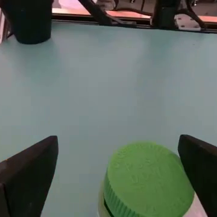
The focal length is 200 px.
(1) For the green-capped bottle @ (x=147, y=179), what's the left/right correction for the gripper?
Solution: Around 0.013 meters to the right.
